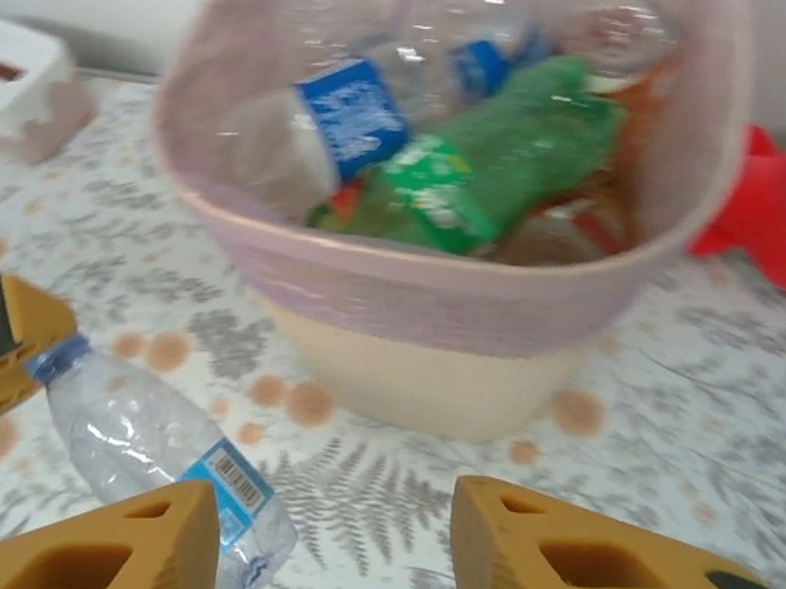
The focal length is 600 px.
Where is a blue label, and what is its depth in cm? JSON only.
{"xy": [365, 130], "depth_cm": 28.5}
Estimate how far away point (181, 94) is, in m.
0.285
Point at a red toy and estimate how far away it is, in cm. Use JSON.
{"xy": [767, 216], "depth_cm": 46.3}
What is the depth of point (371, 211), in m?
0.278
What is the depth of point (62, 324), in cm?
28.5
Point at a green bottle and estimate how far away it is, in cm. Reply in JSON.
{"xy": [469, 178], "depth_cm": 26.2}
